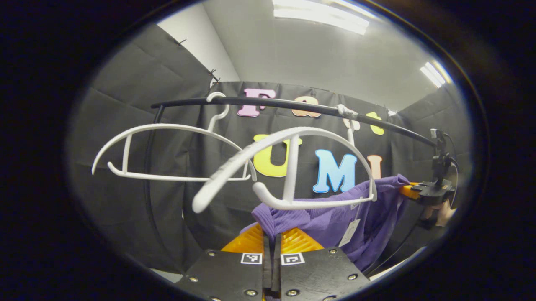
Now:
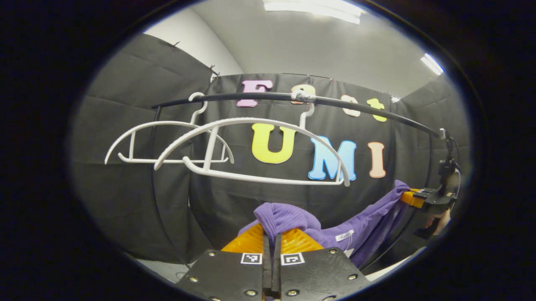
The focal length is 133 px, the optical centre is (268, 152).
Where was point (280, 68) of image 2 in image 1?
[280, 78]
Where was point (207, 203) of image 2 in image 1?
[204, 216]
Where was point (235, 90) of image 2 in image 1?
[237, 97]
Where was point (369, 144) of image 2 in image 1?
[368, 157]
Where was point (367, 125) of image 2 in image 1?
[366, 139]
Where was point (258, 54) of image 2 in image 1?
[259, 63]
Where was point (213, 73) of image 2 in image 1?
[213, 78]
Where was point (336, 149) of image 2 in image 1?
[338, 163]
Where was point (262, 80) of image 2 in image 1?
[265, 89]
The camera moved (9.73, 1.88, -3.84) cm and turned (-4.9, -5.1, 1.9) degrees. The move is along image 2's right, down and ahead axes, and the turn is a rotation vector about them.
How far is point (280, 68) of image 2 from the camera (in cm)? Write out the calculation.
Match in image 1: (280, 78)
Lens distortion: too large to triangulate
Depth by eye: about 211.3 cm
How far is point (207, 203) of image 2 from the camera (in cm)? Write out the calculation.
Match in image 1: (204, 216)
Lens distortion: too large to triangulate
Depth by eye: about 88.8 cm
